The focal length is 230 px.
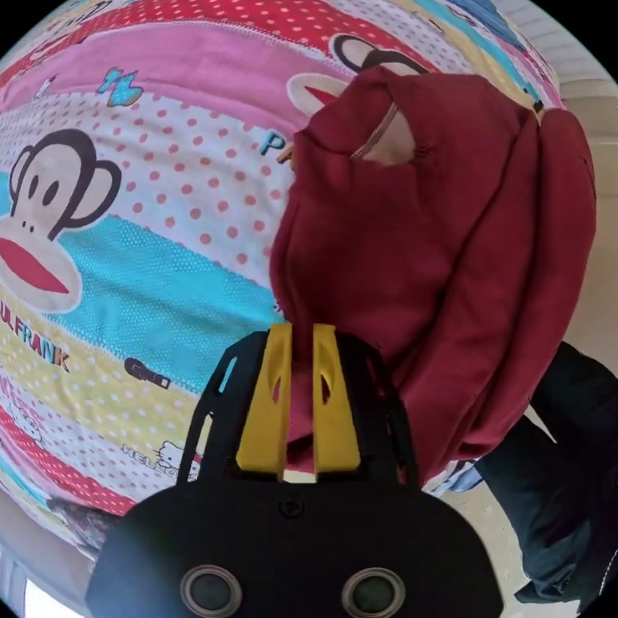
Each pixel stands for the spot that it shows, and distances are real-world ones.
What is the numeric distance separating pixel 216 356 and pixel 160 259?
4.14 inches

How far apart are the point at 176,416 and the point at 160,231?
19.4cm

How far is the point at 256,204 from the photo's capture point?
0.628 feet

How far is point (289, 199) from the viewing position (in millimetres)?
193

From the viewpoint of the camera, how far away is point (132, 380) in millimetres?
188

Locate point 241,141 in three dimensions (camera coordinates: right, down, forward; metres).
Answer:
(-0.062, -0.161, 0.178)

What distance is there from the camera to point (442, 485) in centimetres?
31.0

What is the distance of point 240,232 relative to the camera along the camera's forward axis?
19.2 centimetres

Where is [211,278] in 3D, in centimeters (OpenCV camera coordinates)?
(-8.7, -2.9, 19.2)

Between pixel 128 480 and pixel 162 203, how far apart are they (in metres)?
0.384

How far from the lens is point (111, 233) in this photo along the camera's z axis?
0.522 feet

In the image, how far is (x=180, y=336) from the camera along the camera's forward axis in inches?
7.62

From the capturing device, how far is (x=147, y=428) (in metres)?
0.200

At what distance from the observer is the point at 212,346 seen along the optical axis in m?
0.202

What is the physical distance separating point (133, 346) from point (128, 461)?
0.619 feet

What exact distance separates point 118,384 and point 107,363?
0.087 ft

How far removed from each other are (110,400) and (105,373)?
1.45 inches

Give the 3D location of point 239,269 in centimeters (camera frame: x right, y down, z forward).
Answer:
(-6.3, -3.6, 19.6)
